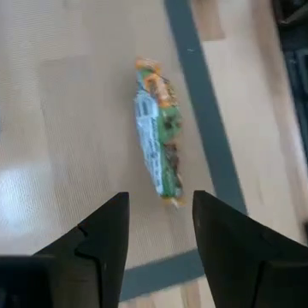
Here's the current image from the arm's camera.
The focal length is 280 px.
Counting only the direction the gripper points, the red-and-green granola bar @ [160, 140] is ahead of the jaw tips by 12.7 centimetres.
